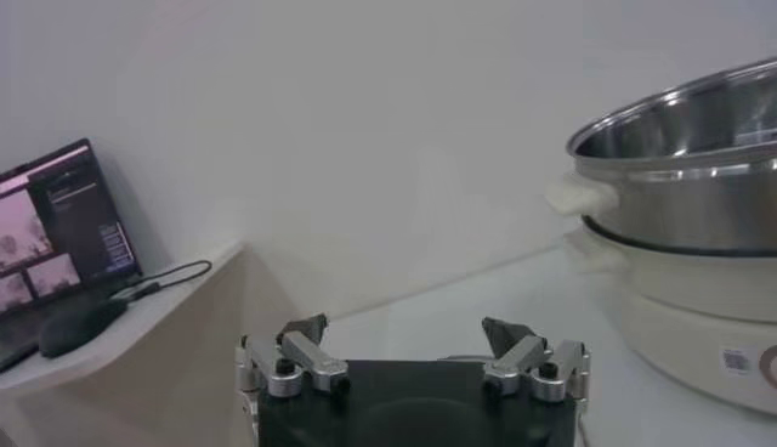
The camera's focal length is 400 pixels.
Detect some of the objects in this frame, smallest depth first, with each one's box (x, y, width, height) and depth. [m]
- white electric steamer pot: [546, 60, 231, 354], 0.276 m
- black computer mouse: [39, 299, 90, 59], 0.446 m
- black laptop: [0, 140, 141, 232], 0.714 m

